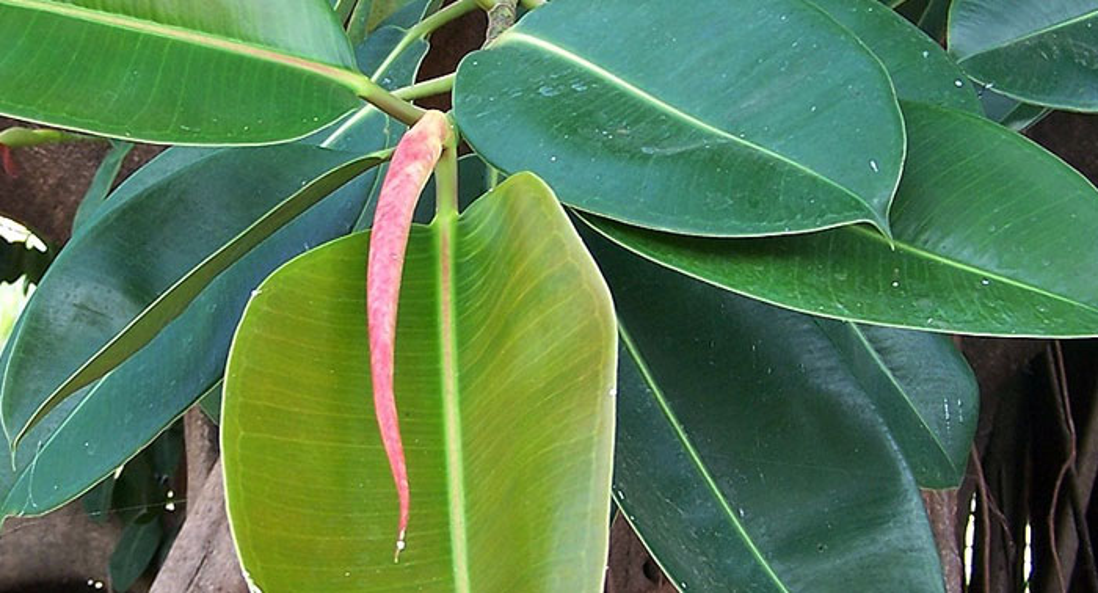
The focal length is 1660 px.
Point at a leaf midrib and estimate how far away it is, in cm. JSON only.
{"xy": [675, 109], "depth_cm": 58.4}
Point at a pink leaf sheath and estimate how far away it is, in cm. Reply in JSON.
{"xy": [388, 281], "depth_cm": 50.3}
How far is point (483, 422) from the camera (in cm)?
53.7
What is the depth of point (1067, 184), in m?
0.580
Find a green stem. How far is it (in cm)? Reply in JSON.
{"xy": [447, 179], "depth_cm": 59.7}
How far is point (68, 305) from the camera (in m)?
0.675
